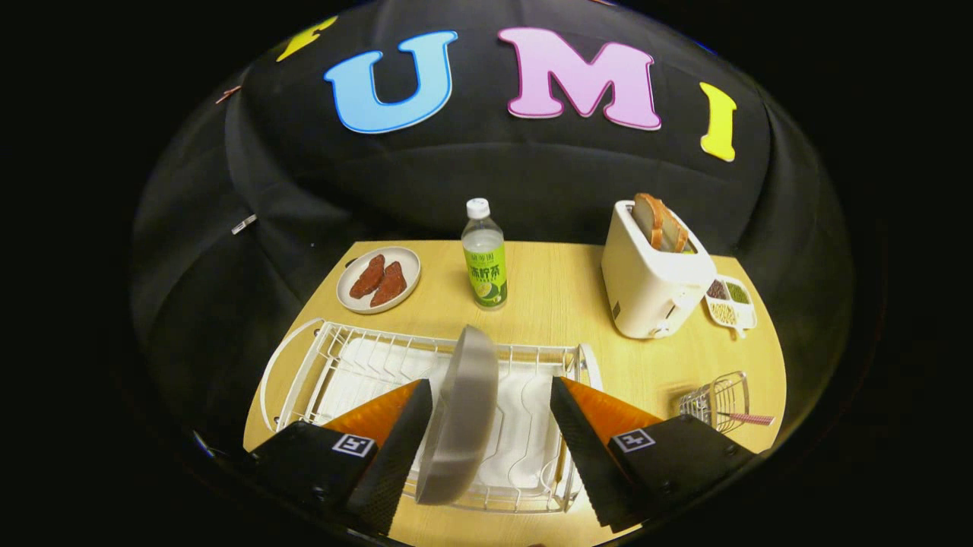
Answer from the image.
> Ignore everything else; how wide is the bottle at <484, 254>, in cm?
Something like 5.6 centimetres.
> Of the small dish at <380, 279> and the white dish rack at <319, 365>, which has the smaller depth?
Should be the white dish rack.
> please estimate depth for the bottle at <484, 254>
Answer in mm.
Estimated at 331 millimetres.
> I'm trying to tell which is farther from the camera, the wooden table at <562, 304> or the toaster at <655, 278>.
My answer is the wooden table.
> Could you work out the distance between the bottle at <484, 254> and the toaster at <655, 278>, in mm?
Best guess: 224 millimetres.
